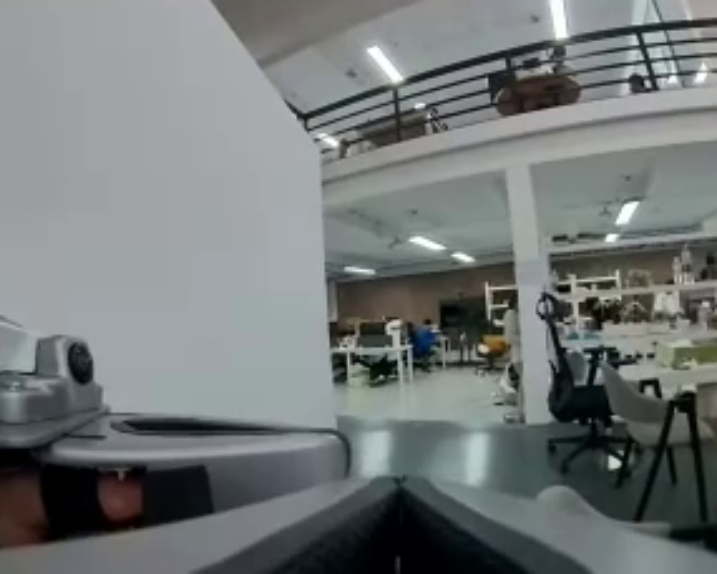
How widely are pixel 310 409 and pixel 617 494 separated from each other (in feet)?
5.453

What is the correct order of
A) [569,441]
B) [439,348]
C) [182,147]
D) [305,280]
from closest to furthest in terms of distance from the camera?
1. [182,147]
2. [305,280]
3. [569,441]
4. [439,348]

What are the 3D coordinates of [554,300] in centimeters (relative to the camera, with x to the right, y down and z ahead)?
(125.1, 8.8, 222.8)

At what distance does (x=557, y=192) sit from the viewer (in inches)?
149.77

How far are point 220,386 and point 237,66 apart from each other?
1288 mm

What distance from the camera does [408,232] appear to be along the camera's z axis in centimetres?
543.9

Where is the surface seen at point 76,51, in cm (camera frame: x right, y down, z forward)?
(-77.5, -63.0, 82.1)

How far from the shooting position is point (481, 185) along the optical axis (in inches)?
141.54

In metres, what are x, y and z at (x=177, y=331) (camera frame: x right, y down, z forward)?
(-0.550, 0.132, 1.103)

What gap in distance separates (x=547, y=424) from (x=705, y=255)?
1984 millimetres

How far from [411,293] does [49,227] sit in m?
6.170

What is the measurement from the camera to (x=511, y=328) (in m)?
3.384

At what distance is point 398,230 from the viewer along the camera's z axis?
210.19 inches

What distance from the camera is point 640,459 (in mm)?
1882

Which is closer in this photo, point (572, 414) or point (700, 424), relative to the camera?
point (700, 424)

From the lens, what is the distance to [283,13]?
4521 mm

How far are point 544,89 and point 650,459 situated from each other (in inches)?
132.13

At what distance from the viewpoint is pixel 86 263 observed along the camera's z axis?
858mm

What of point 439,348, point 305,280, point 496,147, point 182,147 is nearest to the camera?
point 182,147

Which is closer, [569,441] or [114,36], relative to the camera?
[114,36]

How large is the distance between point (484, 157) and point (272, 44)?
136.02 inches

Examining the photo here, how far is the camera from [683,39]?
2.499 m

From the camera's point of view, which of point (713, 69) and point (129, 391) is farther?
point (713, 69)
